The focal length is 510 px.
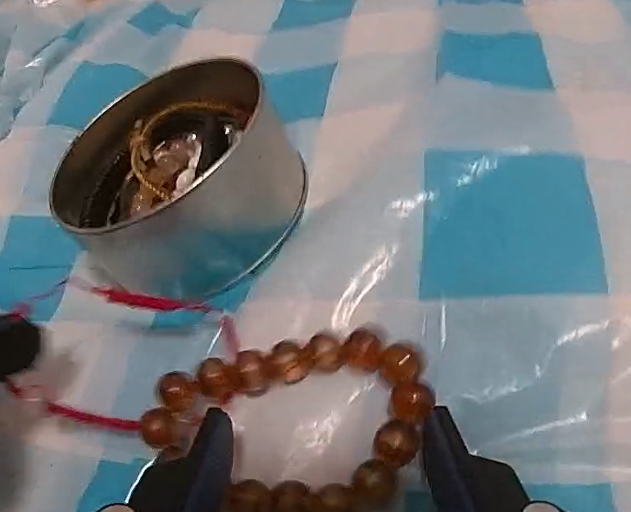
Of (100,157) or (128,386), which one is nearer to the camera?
(128,386)

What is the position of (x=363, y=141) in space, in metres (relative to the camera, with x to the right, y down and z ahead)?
(0.020, -0.049, 0.210)

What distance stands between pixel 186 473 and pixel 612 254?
0.123 meters

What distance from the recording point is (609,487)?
100 millimetres

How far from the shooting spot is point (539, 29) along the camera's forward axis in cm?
23.4

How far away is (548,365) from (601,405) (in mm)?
18

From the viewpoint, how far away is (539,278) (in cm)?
12.8

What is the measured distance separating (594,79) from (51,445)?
0.276 m

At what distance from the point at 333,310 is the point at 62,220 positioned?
0.113 m

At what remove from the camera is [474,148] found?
16.4cm

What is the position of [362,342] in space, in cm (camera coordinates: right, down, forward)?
(1.2, 2.3, 13.2)

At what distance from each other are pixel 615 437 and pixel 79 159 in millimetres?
229

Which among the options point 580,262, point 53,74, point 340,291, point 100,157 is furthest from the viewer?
point 53,74

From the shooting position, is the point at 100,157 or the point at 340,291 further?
the point at 100,157

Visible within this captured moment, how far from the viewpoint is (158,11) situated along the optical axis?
1.129ft

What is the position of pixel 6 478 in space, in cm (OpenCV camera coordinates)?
(-11.9, 8.1, 15.2)

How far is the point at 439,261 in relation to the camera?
143 mm

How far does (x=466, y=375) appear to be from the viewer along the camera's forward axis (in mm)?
122

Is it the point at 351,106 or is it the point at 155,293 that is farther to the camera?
the point at 351,106

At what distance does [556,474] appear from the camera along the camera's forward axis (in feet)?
0.350

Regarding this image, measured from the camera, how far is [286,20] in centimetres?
32.3

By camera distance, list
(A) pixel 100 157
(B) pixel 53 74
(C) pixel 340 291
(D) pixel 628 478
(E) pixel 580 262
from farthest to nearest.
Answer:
(B) pixel 53 74
(A) pixel 100 157
(C) pixel 340 291
(E) pixel 580 262
(D) pixel 628 478

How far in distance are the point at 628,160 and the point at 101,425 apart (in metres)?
0.206
